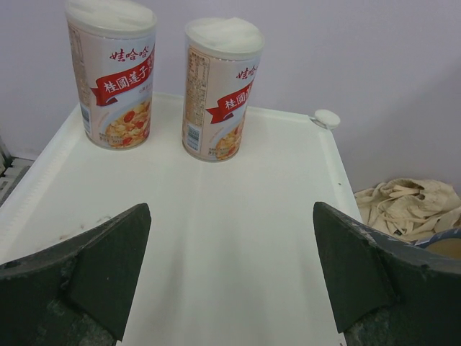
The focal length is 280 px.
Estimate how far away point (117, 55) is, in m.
0.21
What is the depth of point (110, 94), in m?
0.23
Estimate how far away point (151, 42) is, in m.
0.23
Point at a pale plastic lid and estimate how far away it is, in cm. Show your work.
Position in the image: (108, 18)
Endpoints: (68, 19), (155, 19)
Span in the image = 155 − 68 = 87 px
True span ≈ 6.3 cm
Depth = focal length × true span ÷ span in the image = 280 × 6.3 ÷ 87 = 20.3 cm
